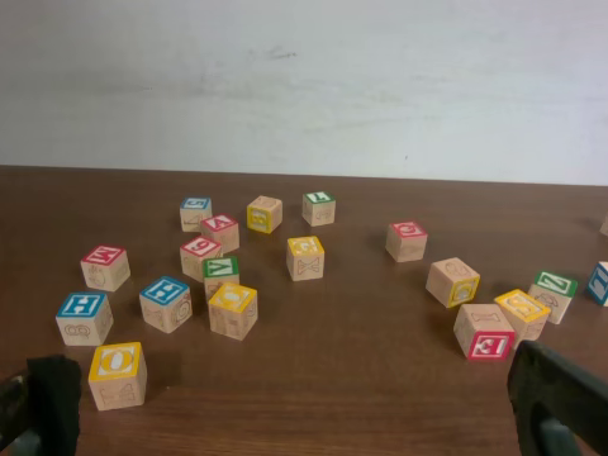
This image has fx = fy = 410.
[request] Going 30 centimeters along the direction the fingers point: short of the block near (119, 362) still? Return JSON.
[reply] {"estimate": false}
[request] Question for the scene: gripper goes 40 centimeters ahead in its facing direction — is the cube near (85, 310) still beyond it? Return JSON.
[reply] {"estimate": false}
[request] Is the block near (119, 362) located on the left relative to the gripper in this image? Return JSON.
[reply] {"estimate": true}
